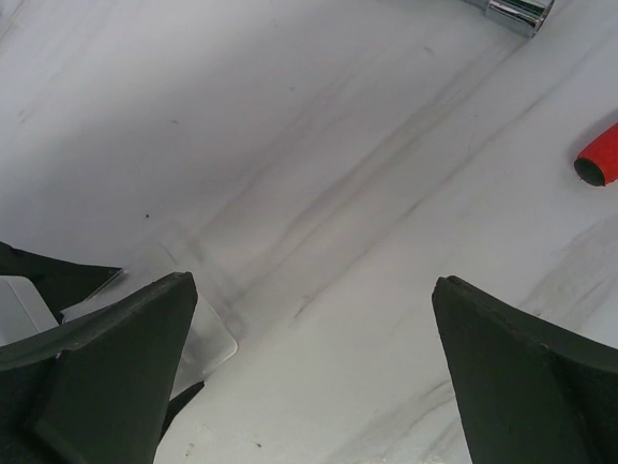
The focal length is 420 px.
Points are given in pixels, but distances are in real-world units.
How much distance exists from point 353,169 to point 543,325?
18.0 centimetres

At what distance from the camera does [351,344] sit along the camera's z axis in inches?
9.89

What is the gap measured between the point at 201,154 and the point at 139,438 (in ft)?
0.711

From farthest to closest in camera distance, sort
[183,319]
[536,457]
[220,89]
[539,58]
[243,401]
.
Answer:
[220,89] > [243,401] > [539,58] > [183,319] > [536,457]

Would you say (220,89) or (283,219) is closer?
(283,219)

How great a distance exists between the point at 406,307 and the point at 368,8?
19.1 centimetres

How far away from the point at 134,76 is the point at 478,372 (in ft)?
1.019

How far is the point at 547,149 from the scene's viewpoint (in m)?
0.231

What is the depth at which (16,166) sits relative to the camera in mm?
340

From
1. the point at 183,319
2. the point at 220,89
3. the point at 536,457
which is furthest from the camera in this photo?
the point at 220,89

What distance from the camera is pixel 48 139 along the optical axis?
1.094 ft

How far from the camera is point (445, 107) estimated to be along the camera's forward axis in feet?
0.819

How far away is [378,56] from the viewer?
26.4 cm

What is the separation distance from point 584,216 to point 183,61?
0.914 feet

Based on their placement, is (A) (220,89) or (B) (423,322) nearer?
(B) (423,322)

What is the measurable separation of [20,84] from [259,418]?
1.064 ft

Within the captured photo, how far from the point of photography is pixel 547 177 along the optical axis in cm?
22.9

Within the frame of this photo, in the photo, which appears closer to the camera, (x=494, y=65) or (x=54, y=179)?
(x=494, y=65)

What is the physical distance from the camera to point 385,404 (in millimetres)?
242

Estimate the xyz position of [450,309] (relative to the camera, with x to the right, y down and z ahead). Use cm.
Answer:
(4.5, 2.5, 13.3)

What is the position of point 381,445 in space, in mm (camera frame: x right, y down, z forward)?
(42, 124, 241)

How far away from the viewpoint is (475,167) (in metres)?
0.241

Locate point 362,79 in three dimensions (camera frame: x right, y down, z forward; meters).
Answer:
(0.034, -0.096, 0.266)
